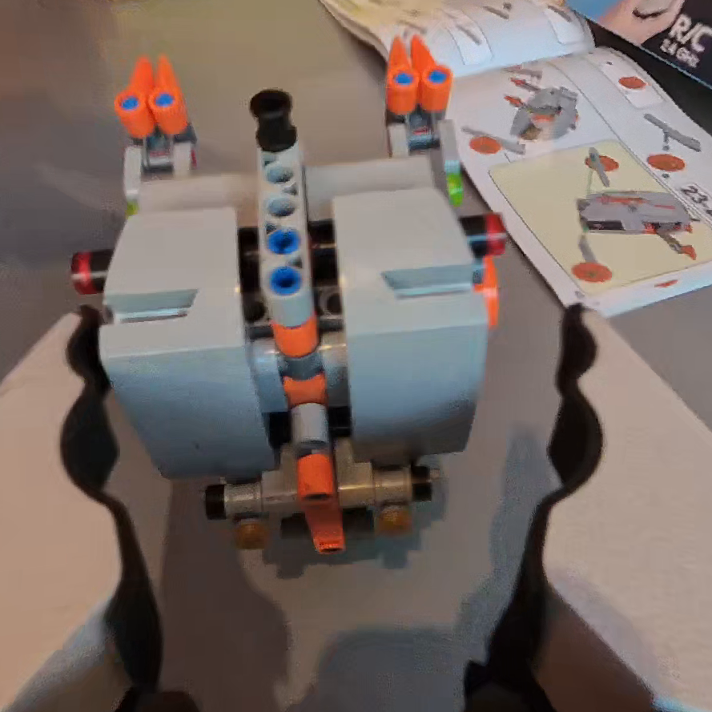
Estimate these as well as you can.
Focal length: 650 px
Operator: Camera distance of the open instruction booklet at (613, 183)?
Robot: Approx. 30.4cm
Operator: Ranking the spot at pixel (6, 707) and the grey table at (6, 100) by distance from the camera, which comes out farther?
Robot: The grey table at (6, 100)
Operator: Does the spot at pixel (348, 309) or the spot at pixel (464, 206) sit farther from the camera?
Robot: The spot at pixel (464, 206)
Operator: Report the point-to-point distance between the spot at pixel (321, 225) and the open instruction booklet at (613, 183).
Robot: Approx. 23.0cm
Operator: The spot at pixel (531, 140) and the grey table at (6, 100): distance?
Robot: Approx. 30.4cm
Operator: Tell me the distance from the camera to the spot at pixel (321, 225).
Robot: Approx. 11.9cm
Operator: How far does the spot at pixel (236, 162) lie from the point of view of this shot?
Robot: Approx. 33.0cm
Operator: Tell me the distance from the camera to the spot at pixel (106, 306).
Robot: Approx. 10.8cm
